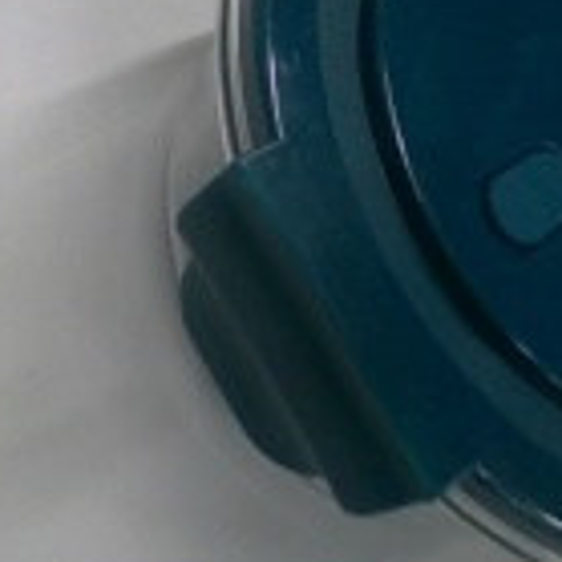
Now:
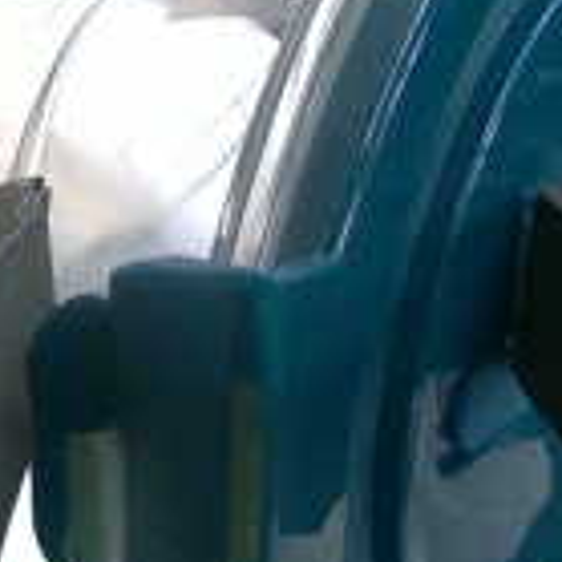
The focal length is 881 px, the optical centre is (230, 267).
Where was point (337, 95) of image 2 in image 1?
moved
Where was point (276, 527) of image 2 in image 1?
moved
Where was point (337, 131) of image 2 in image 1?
moved
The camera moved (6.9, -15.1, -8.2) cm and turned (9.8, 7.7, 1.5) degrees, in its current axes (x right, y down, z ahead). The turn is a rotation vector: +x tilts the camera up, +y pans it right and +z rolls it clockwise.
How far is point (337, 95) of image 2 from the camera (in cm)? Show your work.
Same point in image 1: it moved, so can't triangulate
Depth by eye ≈ 8.5 cm
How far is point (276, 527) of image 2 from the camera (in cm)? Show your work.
Same point in image 1: it moved, so can't triangulate
Depth by eye ≈ 8.4 cm
